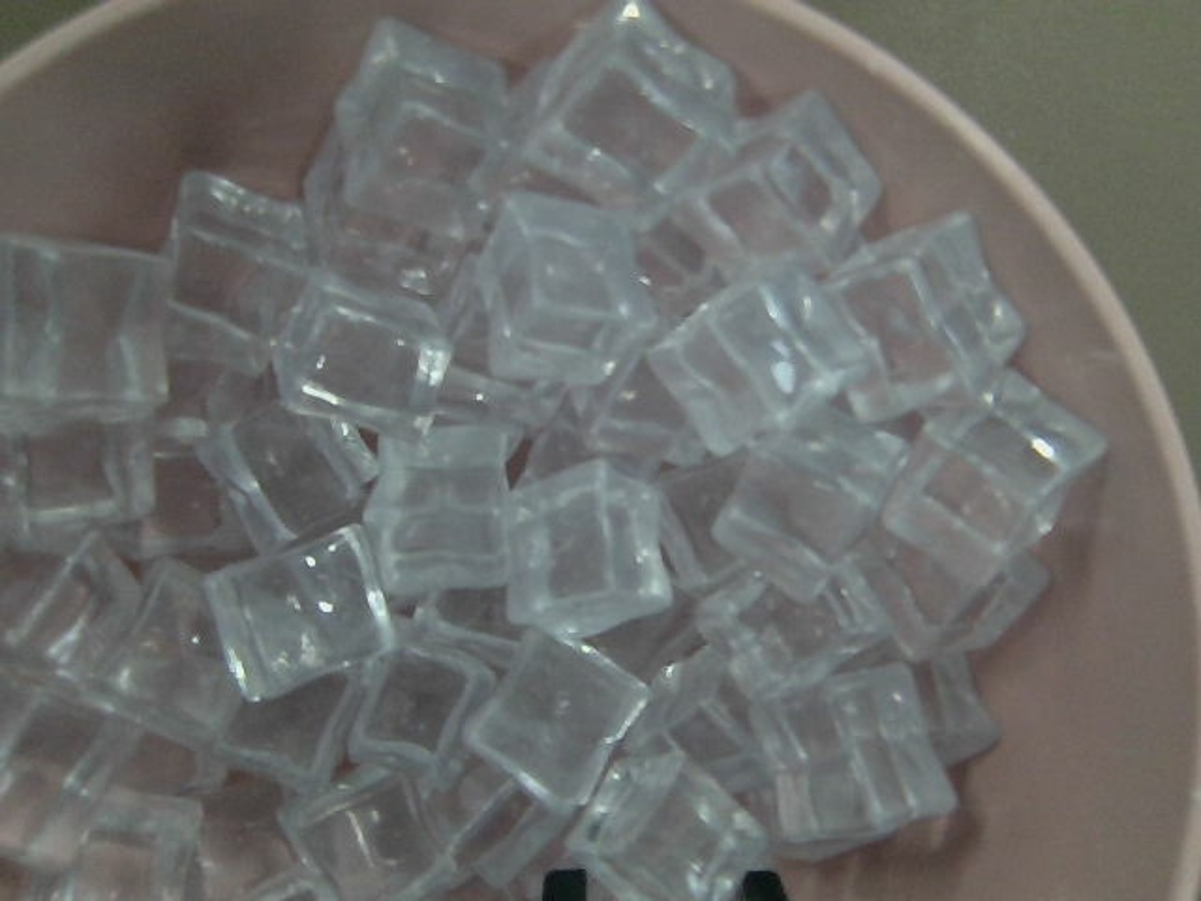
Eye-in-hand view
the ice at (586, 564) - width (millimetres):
26
